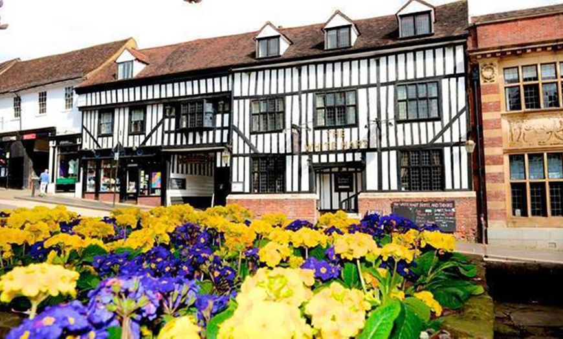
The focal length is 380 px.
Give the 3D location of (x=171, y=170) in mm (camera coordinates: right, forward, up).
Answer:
(-4964, 17094, -44)

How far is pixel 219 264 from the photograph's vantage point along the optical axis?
9.04 ft

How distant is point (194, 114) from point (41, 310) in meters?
13.9

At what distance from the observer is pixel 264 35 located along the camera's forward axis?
48.8ft

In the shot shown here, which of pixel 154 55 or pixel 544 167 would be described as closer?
pixel 544 167

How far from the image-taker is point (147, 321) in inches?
58.9

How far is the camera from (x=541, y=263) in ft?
23.8

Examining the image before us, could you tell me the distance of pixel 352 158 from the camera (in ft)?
43.2

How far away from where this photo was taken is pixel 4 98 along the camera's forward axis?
21875 millimetres

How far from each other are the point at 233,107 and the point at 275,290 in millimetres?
14020

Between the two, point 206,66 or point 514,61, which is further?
point 206,66

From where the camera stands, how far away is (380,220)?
16.0 feet

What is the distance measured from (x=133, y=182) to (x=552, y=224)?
53.5ft

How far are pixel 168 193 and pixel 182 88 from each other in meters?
4.64

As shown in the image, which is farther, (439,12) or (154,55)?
(154,55)

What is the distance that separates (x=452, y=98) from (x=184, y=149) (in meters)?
10.4

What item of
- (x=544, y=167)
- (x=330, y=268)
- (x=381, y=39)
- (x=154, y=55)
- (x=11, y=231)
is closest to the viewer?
(x=330, y=268)

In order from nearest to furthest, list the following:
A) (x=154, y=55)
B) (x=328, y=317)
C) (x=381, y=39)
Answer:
(x=328, y=317), (x=381, y=39), (x=154, y=55)

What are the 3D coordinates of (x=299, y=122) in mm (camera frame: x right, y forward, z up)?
(663, 14070, 1748)

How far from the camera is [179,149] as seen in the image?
632 inches

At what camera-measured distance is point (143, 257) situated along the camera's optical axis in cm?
283

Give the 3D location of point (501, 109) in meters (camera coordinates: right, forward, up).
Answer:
(6.62, 11.39, 1.82)

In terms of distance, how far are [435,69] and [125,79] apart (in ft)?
42.6
